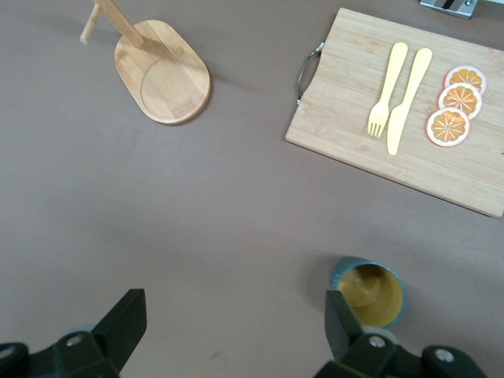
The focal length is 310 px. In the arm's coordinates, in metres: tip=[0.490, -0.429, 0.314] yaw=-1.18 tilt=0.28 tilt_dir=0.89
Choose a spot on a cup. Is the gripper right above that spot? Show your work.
Cup: pixel (368, 293)
Where the gripper would land: (277, 263)
Gap right in the image ≈ 0.131 m
Gap up in the image ≈ -0.040 m
Image right, in the arm's axes = (cos(yaw), sin(yaw)) = (cos(-1.18), sin(-1.18)) = (0.381, -0.925)
Image up, in the arm's axes = (-sin(yaw), cos(yaw)) = (0.925, 0.381)
Move = gap right × image right + gap up × image up = 0.131 × (0.381, -0.925) + (-0.040) × (0.925, 0.381) = (0.013, -0.136) m
Goal = tip + move = (0.490, -0.429) + (0.013, -0.136) = (0.503, -0.565) m
Length of the move = √(0.013² + (-0.136)²) = 0.137 m
Lined up (within 0.02 m)? 0.137 ≥ 0.02, so no
